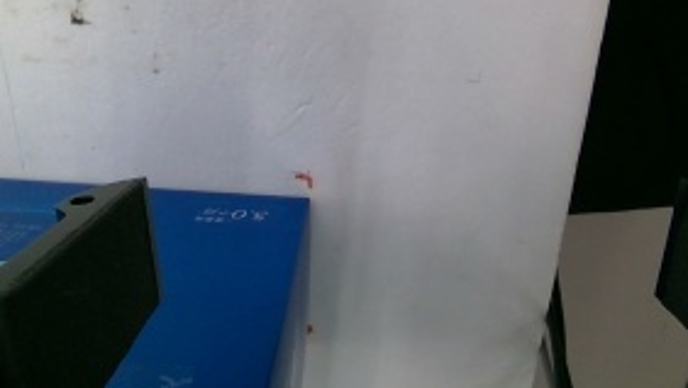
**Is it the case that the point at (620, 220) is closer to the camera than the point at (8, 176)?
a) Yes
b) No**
b

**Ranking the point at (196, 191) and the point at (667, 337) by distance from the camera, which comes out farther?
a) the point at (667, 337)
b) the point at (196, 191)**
a

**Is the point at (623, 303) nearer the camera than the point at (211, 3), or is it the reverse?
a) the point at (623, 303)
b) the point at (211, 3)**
b

